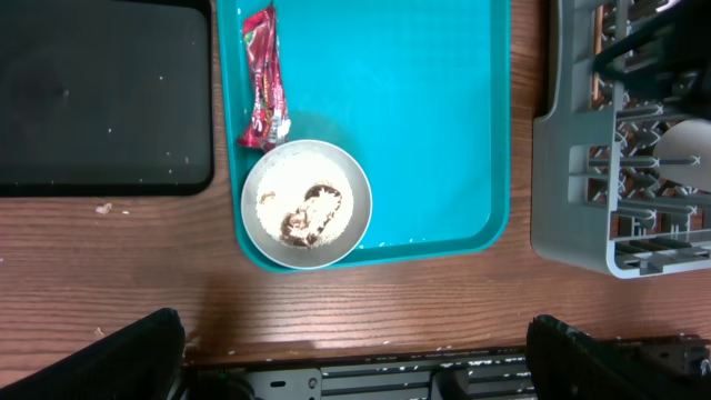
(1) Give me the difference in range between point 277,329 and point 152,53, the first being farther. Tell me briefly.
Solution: 54 millimetres farther.
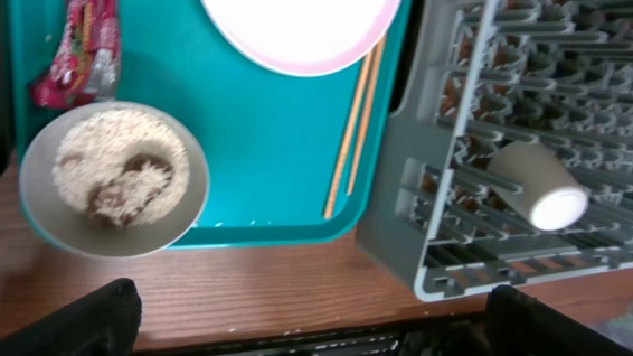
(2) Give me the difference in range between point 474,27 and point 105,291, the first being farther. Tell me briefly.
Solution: 210 millimetres farther.
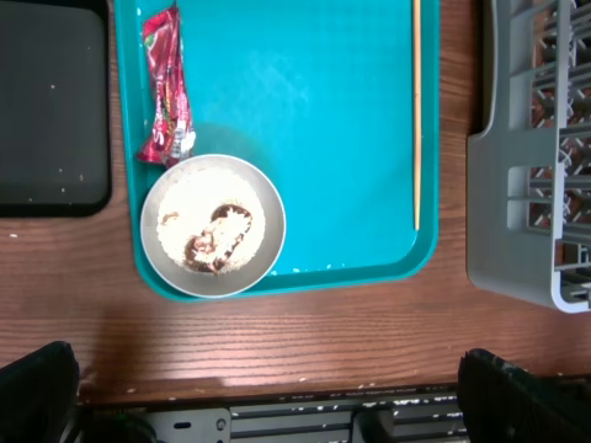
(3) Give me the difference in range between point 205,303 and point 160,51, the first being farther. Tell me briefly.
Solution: 51 millimetres farther.
